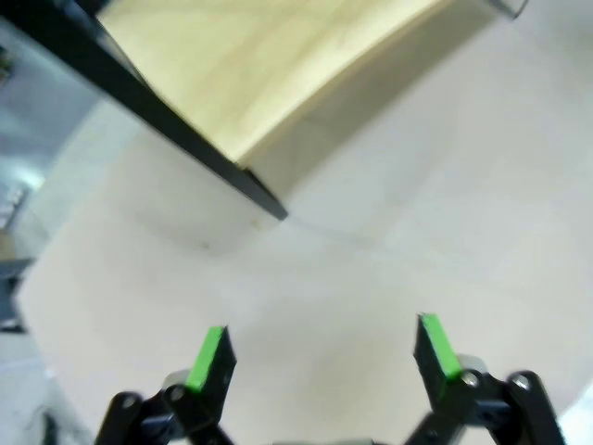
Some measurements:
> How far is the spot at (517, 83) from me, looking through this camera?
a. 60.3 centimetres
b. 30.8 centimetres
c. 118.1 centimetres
b
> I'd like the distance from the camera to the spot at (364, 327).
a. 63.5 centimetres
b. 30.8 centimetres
b
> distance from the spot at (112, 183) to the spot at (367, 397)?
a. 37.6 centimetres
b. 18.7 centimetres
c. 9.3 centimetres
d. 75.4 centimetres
a
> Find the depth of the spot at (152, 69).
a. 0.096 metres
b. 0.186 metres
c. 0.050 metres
b
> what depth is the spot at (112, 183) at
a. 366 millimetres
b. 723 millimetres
a
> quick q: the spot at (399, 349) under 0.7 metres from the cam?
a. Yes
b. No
a
